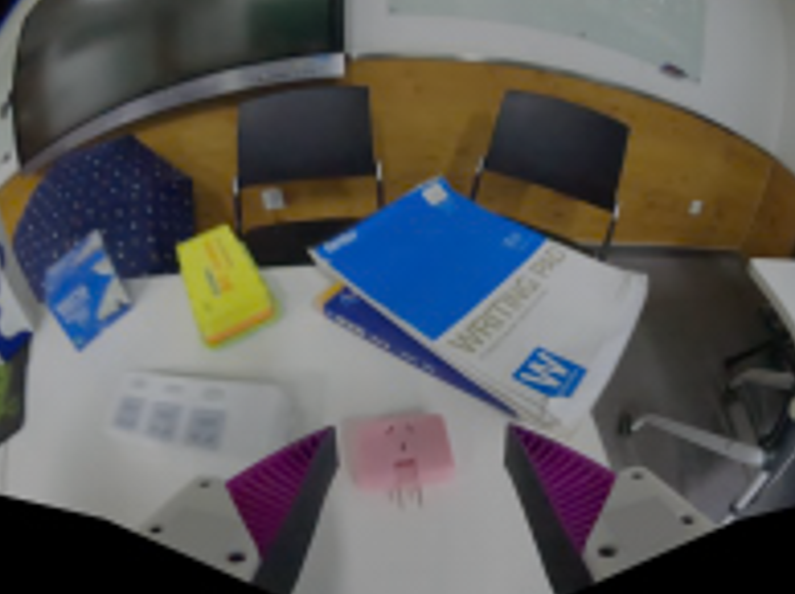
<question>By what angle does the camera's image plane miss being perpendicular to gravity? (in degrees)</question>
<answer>47</answer>
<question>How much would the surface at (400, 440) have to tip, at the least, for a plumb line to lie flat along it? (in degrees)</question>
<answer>87</answer>
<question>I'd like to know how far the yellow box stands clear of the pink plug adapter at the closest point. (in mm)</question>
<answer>144</answer>
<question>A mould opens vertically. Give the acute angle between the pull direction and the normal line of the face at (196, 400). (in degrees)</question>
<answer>2</answer>
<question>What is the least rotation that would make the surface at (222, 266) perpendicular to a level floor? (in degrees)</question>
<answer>90</answer>
